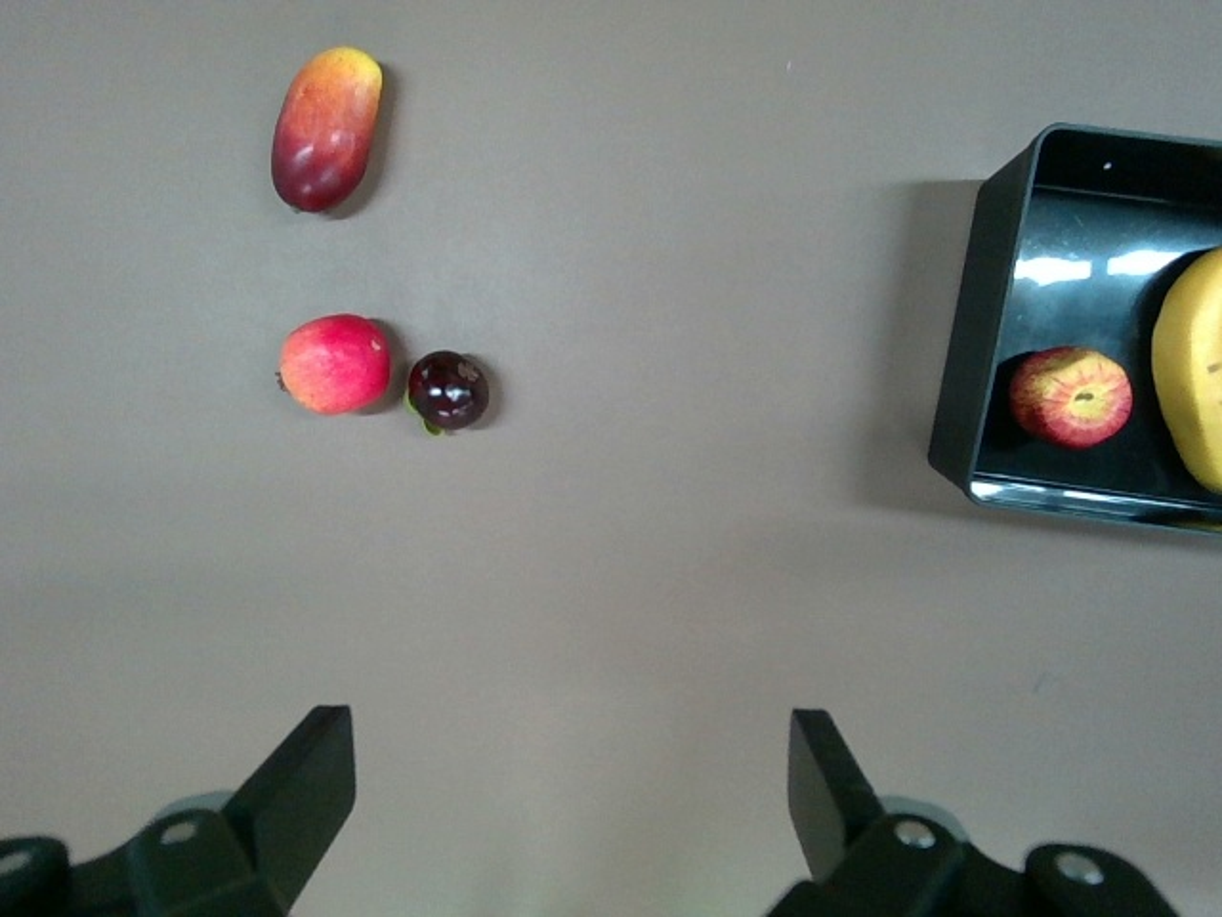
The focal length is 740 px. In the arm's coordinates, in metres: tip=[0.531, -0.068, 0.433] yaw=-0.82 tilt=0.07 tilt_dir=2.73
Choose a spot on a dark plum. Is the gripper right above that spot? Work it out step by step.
Dark plum: pixel (447, 383)
Spot straight below the gripper: (638, 481)
Gap right in the image ≈ -0.139 m
Gap up in the image ≈ 0.082 m
Image right, in the arm's axes = (cos(yaw), sin(yaw)) = (cos(-0.82), sin(-0.82)) = (0.682, -0.731)
Image up, in the arm's axes = (-sin(yaw), cos(yaw)) = (0.731, 0.682)
Move = gap right × image right + gap up × image up = -0.139 × (0.682, -0.731) + 0.082 × (0.731, 0.682) = (-0.035, 0.158) m
Target = tip + move = (0.531, -0.068) + (-0.035, 0.158) = (0.496, 0.090) m
Length of the move = √((-0.035)² + 0.158²) = 0.162 m
Lined up (within 0.02 m)? 0.162 ≥ 0.02, so no
